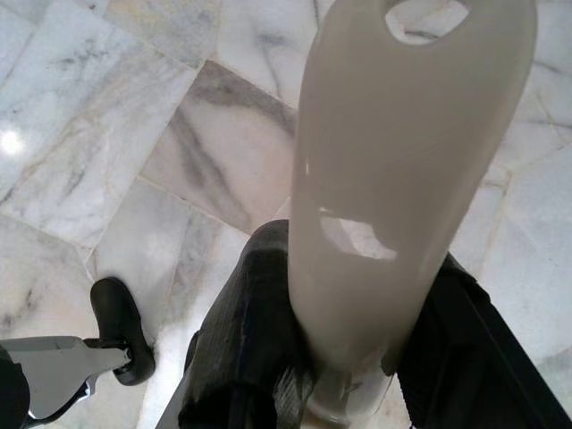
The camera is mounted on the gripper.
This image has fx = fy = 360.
Prompt: Report the depth value at the spot at pixel [165, 328].
Response: 639 mm

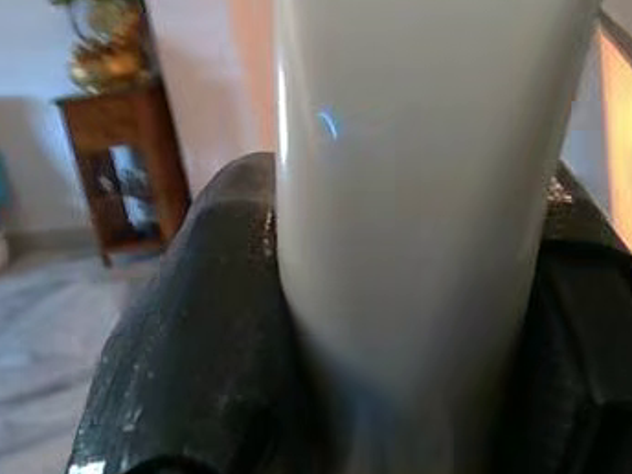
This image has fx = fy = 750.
Prompt: Report the depth value at the spot at pixel [357, 390].
Response: 63 mm

